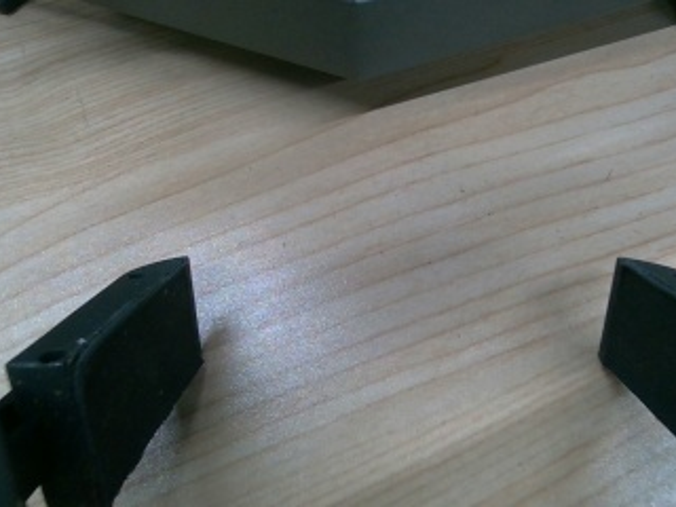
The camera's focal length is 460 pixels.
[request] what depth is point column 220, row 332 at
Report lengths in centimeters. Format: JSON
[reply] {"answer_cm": 11.7}
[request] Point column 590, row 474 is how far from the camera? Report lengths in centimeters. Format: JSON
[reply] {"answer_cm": 10.5}
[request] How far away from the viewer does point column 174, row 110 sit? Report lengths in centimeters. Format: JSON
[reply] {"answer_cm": 14.7}
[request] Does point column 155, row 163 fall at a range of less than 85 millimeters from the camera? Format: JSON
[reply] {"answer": false}
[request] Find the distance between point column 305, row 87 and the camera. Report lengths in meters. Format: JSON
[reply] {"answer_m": 0.149}
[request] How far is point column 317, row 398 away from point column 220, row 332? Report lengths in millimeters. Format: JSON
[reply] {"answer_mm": 30}
